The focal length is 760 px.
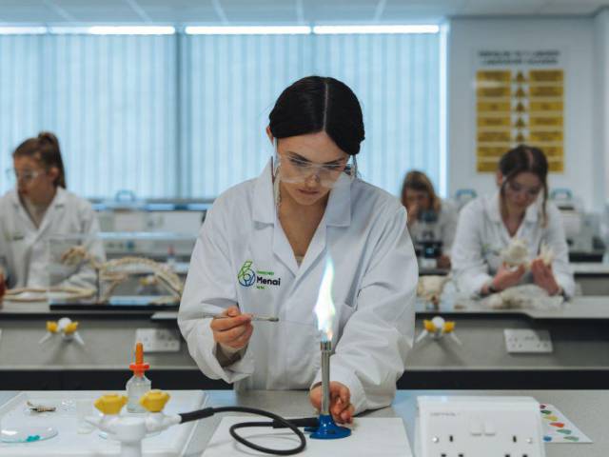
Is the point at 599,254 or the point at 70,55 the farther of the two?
the point at 70,55

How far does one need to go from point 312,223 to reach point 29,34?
637cm

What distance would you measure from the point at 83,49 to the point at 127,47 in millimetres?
430

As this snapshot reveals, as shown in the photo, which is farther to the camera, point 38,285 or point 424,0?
point 424,0

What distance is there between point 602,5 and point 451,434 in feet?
21.4

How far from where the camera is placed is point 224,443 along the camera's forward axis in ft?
4.36

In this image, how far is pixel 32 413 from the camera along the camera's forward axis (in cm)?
152

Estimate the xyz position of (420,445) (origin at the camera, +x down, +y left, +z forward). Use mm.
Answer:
(340, -181, 1192)

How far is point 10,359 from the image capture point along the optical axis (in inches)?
109

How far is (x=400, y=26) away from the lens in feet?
23.8

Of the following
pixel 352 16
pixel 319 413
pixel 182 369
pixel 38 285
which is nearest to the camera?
pixel 319 413

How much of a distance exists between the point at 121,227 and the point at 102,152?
1913 mm

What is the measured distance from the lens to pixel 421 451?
117 cm

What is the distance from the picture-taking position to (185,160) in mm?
7359

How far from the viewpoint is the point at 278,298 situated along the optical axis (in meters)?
1.81

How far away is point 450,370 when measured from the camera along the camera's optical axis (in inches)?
107

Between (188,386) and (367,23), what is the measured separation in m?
5.29

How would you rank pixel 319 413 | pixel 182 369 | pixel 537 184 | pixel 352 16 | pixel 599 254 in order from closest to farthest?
1. pixel 319 413
2. pixel 182 369
3. pixel 537 184
4. pixel 599 254
5. pixel 352 16

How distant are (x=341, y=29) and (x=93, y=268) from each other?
4757 mm

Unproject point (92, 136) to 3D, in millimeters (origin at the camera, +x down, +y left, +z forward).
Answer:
(-890, 2051, 7359)

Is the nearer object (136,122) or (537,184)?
(537,184)

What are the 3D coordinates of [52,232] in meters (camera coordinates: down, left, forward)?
(0.02, 1.31, 3.95)

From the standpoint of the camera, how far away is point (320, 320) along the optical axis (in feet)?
4.62
